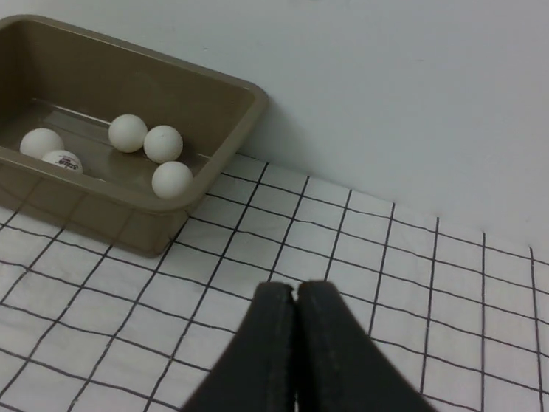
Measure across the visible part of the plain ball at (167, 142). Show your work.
True size ≈ 3.9 cm
Edge pixels: (144, 148), (181, 139)
Size in the image = sqrt((181 - 144)^2 + (148 - 139)^2) = 38 px
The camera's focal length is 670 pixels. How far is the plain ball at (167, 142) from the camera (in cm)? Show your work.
Depth = focal length * true size / size in the image = 670 * 3.9 / 38 = 68.8 cm
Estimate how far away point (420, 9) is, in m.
0.603
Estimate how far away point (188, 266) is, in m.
0.599
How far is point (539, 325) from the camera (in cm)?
60.4
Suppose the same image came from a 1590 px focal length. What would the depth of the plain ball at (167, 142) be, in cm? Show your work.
Depth = focal length * true size / size in the image = 1590 * 3.9 / 38 = 163.2 cm
